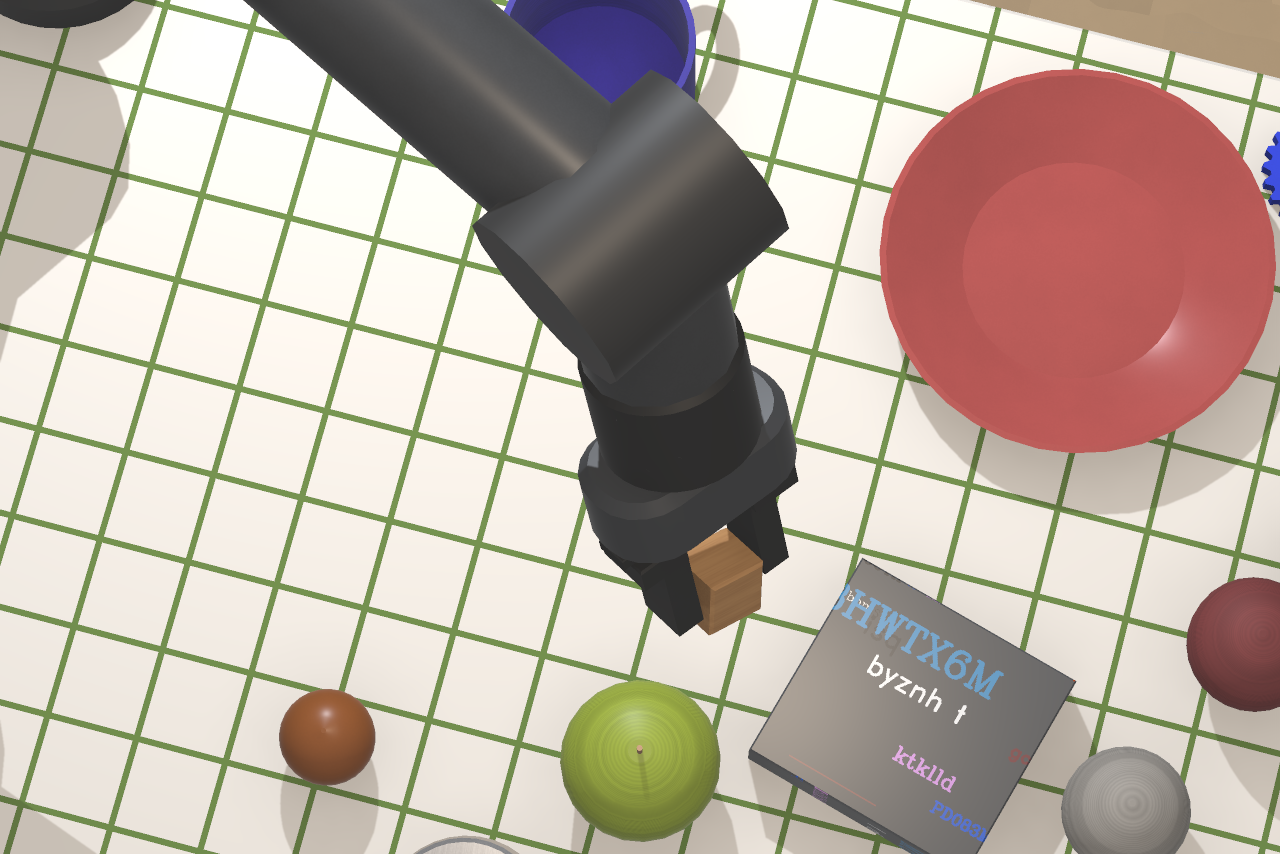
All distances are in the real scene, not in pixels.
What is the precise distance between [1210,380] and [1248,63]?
990mm

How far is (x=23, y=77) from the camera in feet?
6.587

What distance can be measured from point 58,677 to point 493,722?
0.648 feet

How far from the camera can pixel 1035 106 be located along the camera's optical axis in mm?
1982

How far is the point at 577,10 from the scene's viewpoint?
2008mm

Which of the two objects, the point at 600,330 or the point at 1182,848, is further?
the point at 1182,848

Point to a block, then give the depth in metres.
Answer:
(725, 580), 1.803 metres

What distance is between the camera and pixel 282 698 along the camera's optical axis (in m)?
1.947

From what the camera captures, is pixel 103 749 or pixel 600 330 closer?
pixel 600 330

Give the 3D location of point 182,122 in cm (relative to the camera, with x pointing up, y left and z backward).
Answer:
(14.1, 21.2, -200.3)

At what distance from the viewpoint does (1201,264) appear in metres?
1.977

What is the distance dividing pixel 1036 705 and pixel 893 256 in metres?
0.216

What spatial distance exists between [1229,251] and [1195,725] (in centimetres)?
21.7

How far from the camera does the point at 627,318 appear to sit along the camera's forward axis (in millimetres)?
1619

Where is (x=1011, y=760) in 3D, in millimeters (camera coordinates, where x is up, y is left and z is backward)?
(-147, -164, -1907)

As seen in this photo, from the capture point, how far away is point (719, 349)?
66.15 inches

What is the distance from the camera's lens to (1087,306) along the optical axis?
1.976m
